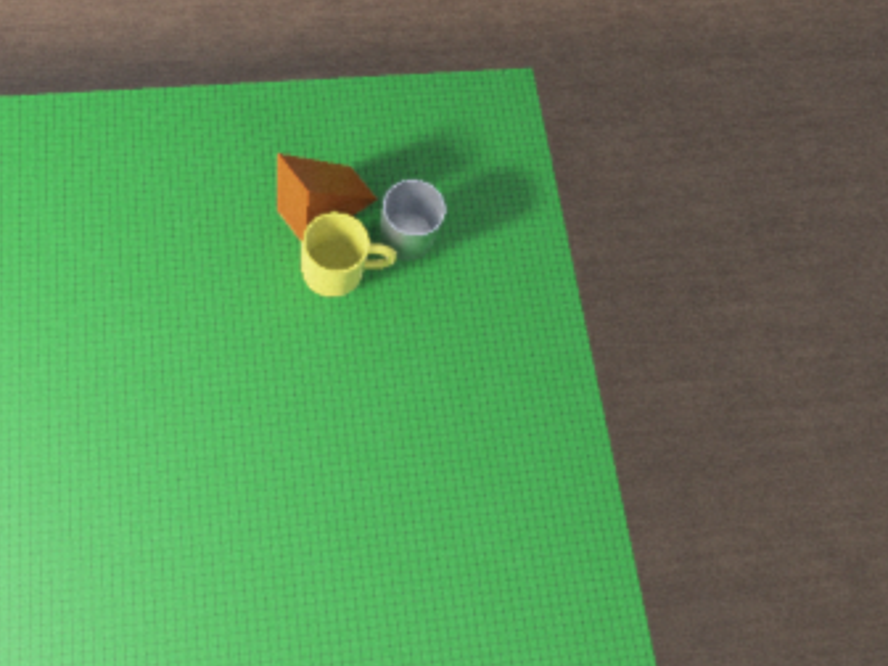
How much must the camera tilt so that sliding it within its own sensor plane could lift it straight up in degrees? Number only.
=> 68
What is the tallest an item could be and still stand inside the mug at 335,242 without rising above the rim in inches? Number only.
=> 2.6
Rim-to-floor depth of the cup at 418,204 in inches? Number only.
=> 2.7
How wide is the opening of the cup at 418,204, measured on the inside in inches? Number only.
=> 2.6
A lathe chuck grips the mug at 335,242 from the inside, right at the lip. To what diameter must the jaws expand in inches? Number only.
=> 2.7
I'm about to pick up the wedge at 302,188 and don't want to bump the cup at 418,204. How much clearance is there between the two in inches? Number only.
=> 1.0
